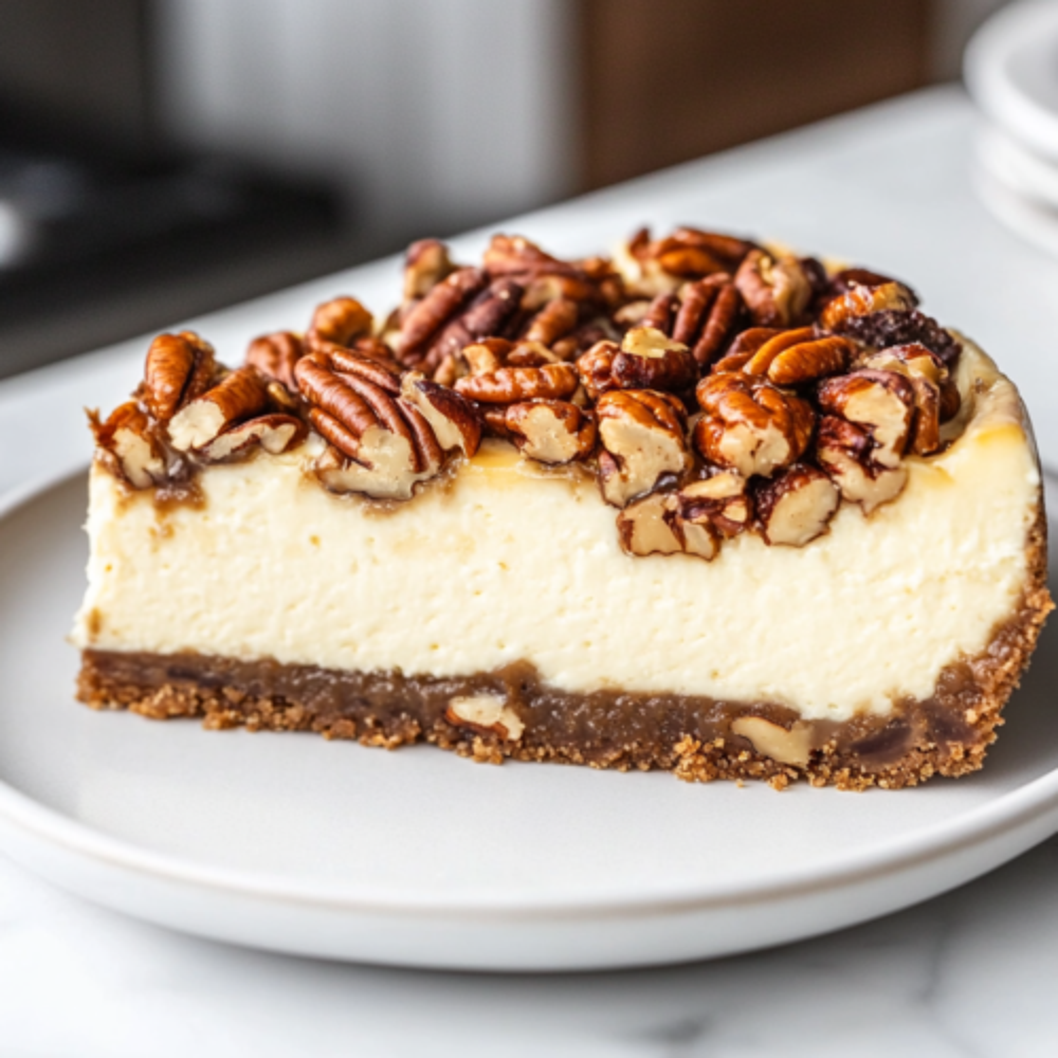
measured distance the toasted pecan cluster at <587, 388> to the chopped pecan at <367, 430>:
3 cm.
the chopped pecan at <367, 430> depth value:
29 cm.
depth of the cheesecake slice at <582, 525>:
29 cm.
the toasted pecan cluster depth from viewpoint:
29 cm.
